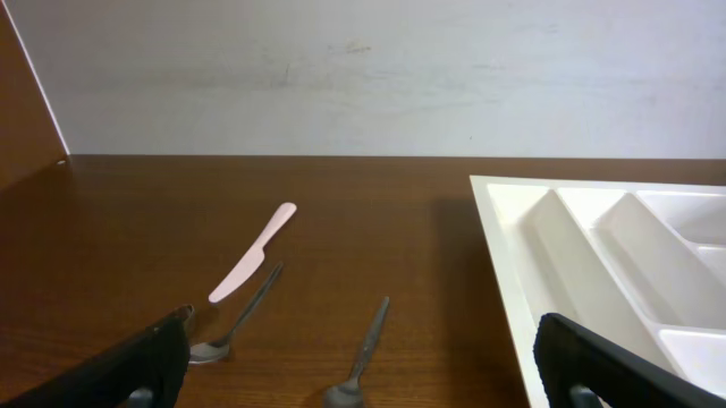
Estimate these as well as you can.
The side of the gripper that the spoon at (210, 351) is on is the left.
Of the pink knife at (253, 258) and the utensil handle at (286, 210), the one the claw is nearest to is the pink knife.
The gripper, to aim squarely at the spoon at (210, 351), must move in the image down.
The axial distance from the jaws to the spoon at (210, 351) is 13.1 cm.
